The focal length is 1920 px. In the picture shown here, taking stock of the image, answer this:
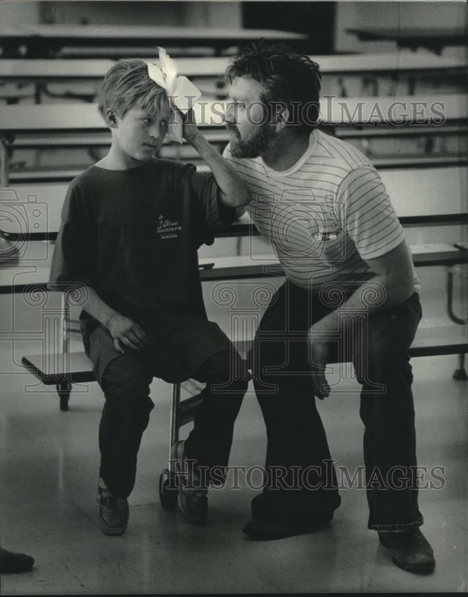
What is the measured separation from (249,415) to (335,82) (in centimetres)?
98

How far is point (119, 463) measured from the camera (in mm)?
5098

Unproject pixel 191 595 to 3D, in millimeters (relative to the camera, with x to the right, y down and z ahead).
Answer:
(-110, 765, 4941)

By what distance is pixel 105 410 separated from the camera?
508 centimetres

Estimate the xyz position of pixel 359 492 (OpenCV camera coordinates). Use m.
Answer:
(0.35, 0.54, 5.36)

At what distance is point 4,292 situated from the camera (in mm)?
5137

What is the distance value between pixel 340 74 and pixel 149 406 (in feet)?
3.70

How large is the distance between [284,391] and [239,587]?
0.61 m

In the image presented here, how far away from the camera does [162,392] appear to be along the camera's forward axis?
18.1 feet

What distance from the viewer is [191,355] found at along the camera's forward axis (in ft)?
16.9

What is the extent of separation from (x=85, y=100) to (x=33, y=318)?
2.15ft

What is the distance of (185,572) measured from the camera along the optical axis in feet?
16.4

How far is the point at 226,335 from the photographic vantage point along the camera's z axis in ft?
17.2

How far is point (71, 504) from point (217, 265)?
2.56 feet

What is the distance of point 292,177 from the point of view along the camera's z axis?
5094 millimetres

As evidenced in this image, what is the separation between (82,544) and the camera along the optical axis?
509cm

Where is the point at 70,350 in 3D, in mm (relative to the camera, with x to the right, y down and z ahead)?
(-454, 143, 5316)

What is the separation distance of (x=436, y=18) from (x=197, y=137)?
0.81 m
